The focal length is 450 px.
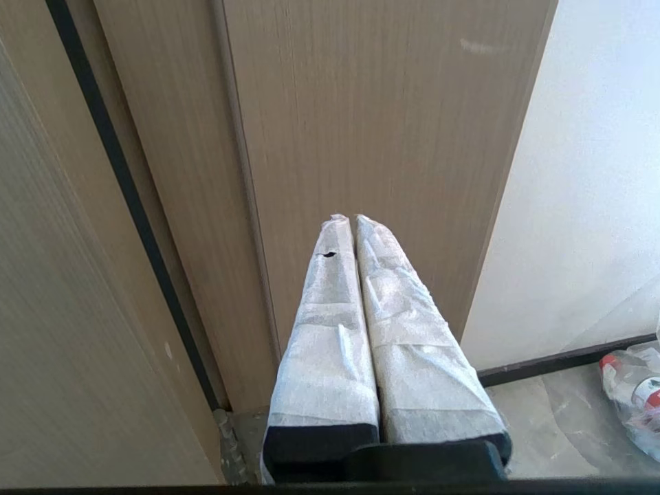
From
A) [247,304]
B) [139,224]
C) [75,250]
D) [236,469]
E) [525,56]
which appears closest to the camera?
[75,250]

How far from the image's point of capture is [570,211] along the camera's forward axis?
62.8 cm

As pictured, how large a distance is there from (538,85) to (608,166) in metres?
0.18

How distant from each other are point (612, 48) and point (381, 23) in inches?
14.24

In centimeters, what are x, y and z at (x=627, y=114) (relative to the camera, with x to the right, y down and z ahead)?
(35.4, -15.9, 54.8)

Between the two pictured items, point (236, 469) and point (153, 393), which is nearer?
point (153, 393)

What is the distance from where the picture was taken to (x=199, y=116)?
0.995 feet

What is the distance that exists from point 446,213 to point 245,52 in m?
0.20

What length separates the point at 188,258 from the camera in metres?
0.38

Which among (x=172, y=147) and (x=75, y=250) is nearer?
(x=75, y=250)

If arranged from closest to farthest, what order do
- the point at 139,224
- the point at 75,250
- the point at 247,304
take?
the point at 75,250 < the point at 139,224 < the point at 247,304

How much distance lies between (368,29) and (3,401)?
0.36 metres

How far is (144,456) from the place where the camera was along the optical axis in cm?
40.6

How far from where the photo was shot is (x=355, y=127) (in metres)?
0.30

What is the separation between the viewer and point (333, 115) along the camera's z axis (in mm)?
293

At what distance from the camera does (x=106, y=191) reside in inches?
10.90

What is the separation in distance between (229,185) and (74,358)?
165 mm

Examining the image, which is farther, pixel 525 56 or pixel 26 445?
pixel 26 445

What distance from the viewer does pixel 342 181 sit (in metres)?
0.33

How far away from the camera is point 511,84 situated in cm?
30.6

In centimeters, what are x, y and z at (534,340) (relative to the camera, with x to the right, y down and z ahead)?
(37.1, 17.0, 82.6)

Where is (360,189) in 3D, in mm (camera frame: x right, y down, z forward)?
(22, -43, 333)

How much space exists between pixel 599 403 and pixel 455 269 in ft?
1.99
